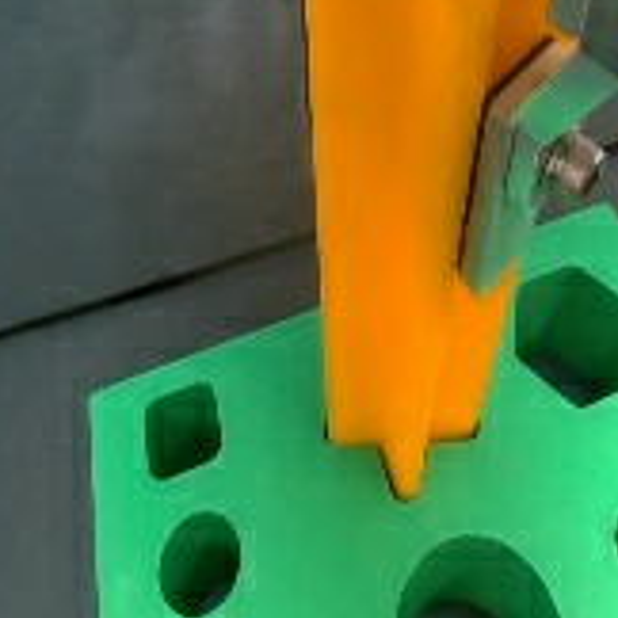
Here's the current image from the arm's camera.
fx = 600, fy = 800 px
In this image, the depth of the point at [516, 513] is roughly 20 centimeters.
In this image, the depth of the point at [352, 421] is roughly 20 centimeters.
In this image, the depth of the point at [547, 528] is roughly 19 centimeters.
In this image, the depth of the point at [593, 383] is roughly 26 centimeters.
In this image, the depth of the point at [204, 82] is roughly 31 centimeters.
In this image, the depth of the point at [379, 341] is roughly 17 centimeters.
